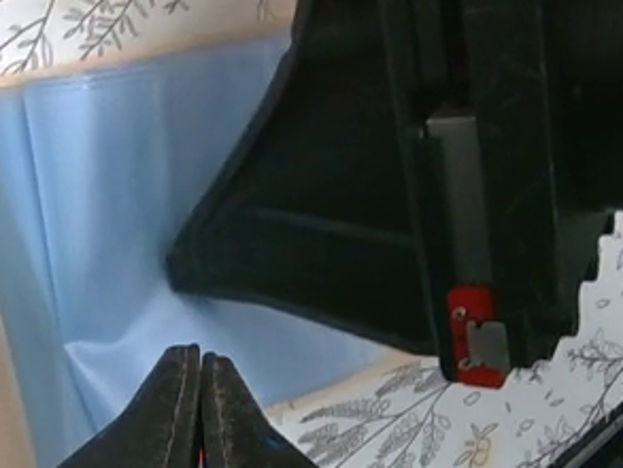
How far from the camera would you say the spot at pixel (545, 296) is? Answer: 13.5 cm
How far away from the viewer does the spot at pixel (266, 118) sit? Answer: 16.8 cm
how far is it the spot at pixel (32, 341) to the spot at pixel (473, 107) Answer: 11.8 cm
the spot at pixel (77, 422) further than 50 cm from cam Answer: no
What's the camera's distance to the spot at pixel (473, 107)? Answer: 13.5 cm
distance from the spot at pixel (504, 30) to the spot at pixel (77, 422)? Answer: 13.8 cm
